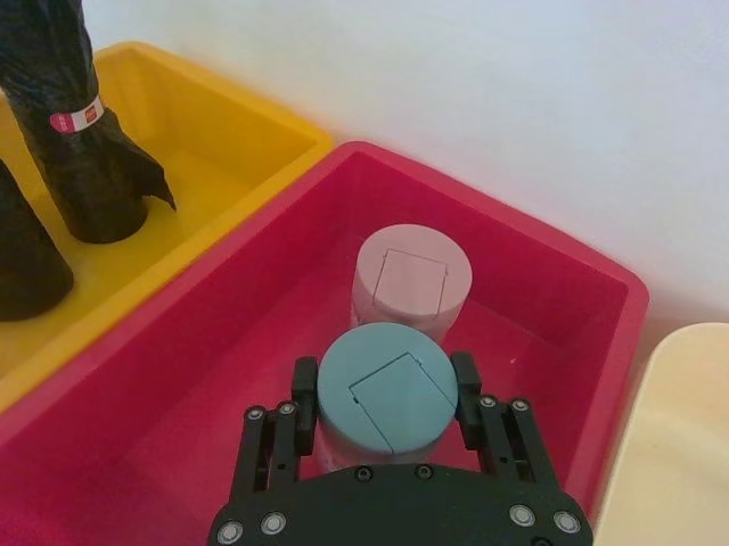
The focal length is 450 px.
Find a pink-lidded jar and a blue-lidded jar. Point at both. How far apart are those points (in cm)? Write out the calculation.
Pink-lidded jar: at (410, 280), depth ≈ 18.5 cm
Blue-lidded jar: at (388, 381), depth ≈ 16.3 cm
Difference in the image plane ≈ 3.8 cm
Depth difference = 18.5 - 16.3 = 2.2 cm
Distance = sqrt(difference in the image plane^2 + depth difference^2) = sqrt(3.8^2 + 2.2^2) = 4.4 cm
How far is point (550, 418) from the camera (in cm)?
20.6
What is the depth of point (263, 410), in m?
0.149
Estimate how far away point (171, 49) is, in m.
0.318
